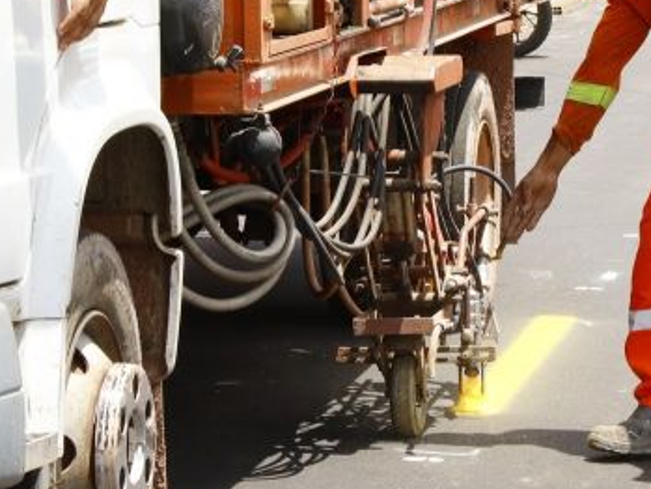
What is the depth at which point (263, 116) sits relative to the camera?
5.70 m

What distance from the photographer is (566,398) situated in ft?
25.2

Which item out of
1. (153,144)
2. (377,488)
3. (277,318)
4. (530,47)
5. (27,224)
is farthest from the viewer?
(530,47)

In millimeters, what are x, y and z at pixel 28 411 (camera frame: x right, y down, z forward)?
(-552, 310, 4259)

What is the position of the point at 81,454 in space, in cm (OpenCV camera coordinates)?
(-50, 43, 465)

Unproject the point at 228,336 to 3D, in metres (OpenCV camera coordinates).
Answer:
(-0.37, 0.35, 8.69)

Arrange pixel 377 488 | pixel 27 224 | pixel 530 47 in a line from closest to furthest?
1. pixel 27 224
2. pixel 377 488
3. pixel 530 47

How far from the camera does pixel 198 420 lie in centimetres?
740

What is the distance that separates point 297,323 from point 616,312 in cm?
127

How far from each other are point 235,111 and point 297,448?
1.83 meters

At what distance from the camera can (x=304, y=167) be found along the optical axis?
21.6 feet

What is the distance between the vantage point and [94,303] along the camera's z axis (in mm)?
4803

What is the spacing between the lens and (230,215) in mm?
6163

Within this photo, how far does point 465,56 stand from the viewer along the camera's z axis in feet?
29.5

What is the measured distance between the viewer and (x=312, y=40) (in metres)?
5.99

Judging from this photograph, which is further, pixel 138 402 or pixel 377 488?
pixel 377 488

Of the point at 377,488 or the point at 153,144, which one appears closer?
the point at 153,144

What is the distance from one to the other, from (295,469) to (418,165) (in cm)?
99

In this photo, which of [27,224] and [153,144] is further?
[153,144]

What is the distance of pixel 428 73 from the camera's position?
6.60m

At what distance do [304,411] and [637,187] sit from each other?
497cm

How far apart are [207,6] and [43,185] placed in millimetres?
1003

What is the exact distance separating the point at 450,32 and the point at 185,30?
267 cm
